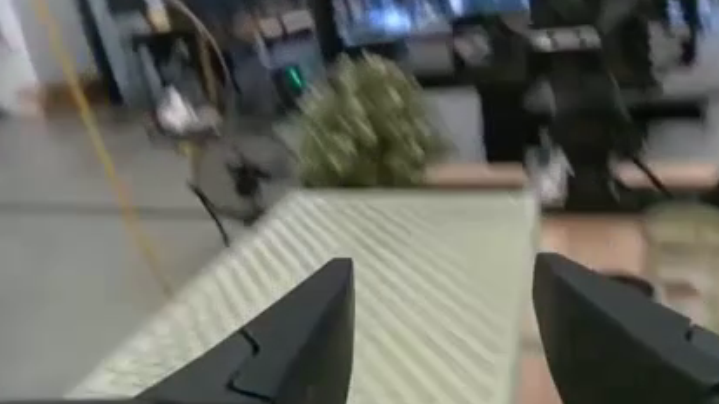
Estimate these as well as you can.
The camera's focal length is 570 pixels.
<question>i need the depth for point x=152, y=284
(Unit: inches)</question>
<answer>That's 99.7in.</answer>
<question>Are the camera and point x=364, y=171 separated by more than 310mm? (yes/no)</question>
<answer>Yes.</answer>
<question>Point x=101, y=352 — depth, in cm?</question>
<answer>211.0cm or so.</answer>
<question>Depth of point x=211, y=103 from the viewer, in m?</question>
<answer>Depth: 4.578m.</answer>
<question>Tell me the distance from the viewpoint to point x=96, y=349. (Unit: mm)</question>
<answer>2126mm, roughly.</answer>
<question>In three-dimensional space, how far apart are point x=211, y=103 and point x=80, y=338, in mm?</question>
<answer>It's about 2719mm.</answer>
